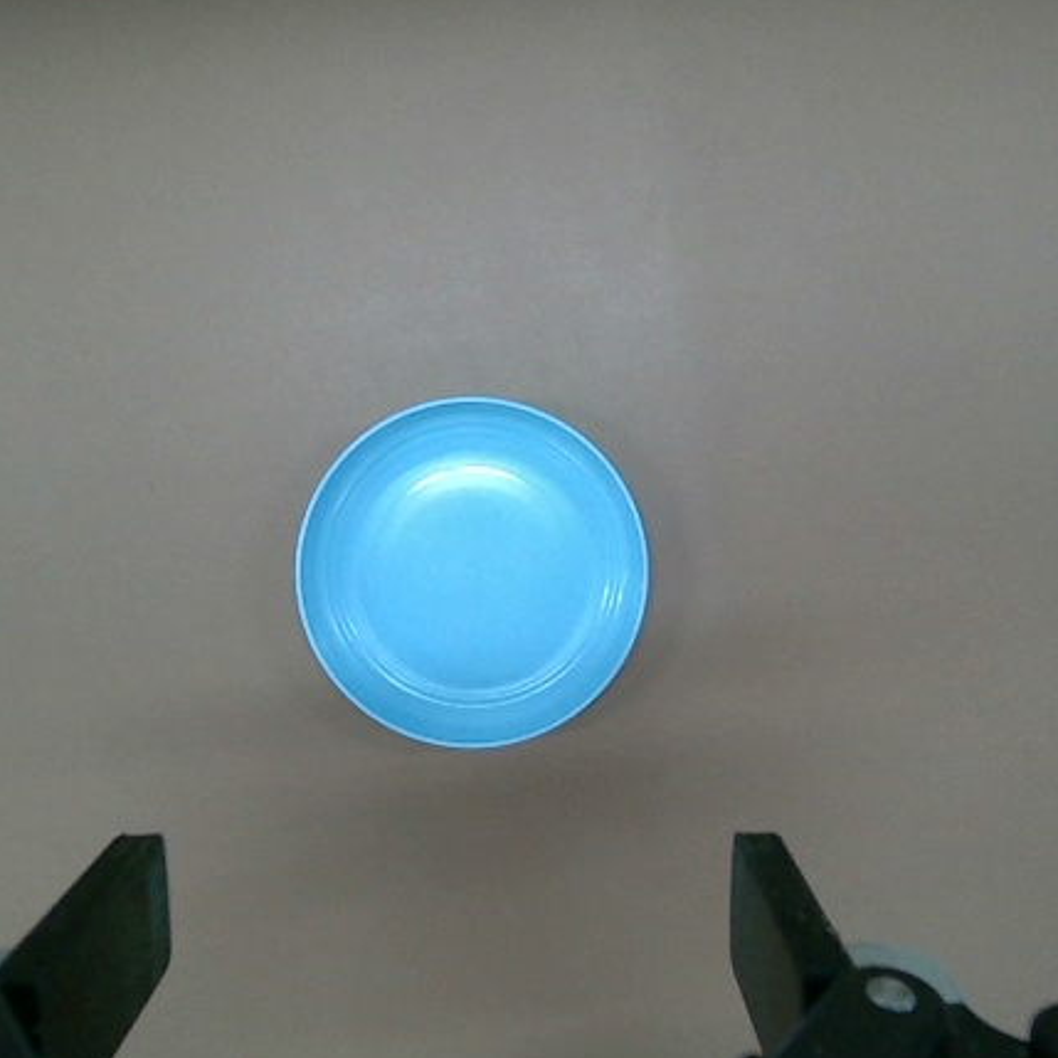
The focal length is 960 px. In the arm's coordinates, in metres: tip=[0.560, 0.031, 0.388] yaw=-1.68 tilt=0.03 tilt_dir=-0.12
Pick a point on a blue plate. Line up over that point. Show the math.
Blue plate: pixel (472, 575)
Where the gripper would land: (496, 558)
Gap right in the picture ≈ -0.014 m
Gap up in the picture ≈ -0.010 m
Picture right, in the arm's axes = (cos(yaw), sin(yaw)) = (cos(-1.68), sin(-1.68)) = (-0.109, -0.994)
Picture up, in the arm's axes = (-sin(yaw), cos(yaw)) = (0.994, -0.109)
Move = gap right · picture right + gap up · picture up = -0.014 · (-0.109, -0.994) + (-0.010) · (0.994, -0.109) = (-0.008, 0.015) m
New position = tip + move = (0.560, 0.031) + (-0.008, 0.015) = (0.552, 0.046) m
Length of the move = √((-0.008)² + 0.015²) = 0.017 m
Lined up before the move (within 0.02 m)? 0.017 < 0.02, so yes
